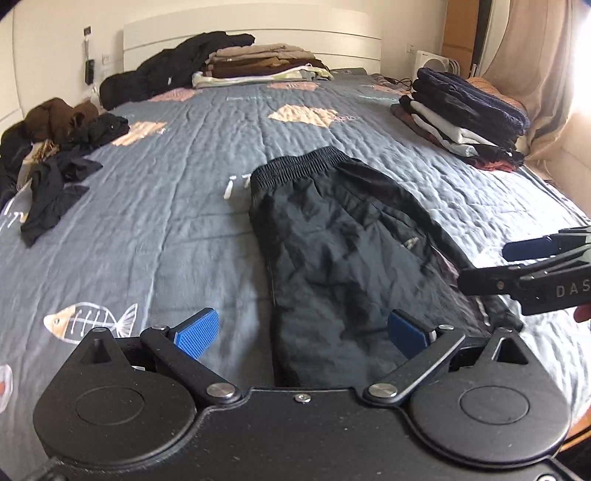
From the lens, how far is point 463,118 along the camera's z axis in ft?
1.808

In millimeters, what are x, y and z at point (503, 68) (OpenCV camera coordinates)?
(1195, -1048, 1061)

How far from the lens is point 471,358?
0.076 meters

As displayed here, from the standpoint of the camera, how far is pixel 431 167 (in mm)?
534

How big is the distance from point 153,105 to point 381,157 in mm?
938

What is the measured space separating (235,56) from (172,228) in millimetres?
1134

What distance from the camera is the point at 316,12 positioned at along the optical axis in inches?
50.00

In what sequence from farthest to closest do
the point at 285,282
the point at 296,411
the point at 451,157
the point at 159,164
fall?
the point at 451,157, the point at 159,164, the point at 285,282, the point at 296,411

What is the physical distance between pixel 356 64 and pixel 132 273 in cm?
182.9

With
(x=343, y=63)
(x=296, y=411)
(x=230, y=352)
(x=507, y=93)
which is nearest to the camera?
(x=296, y=411)

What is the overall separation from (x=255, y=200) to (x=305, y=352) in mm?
227

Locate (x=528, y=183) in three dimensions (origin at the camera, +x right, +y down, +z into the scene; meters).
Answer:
(0.605, -0.164, 0.548)

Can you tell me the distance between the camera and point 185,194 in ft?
1.356

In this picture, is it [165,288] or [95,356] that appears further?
[165,288]

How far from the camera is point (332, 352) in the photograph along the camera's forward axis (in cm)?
21.5

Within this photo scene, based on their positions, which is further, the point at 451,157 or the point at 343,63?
the point at 343,63

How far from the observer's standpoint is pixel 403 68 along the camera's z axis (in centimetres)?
160.4

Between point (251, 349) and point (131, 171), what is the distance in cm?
45.1

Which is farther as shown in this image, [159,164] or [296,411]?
[159,164]

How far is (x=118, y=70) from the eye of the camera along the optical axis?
4.053 feet

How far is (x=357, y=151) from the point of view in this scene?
573 mm

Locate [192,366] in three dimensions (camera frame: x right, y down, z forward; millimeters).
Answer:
(-33, 37, 73)

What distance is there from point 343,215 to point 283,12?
161.6 centimetres
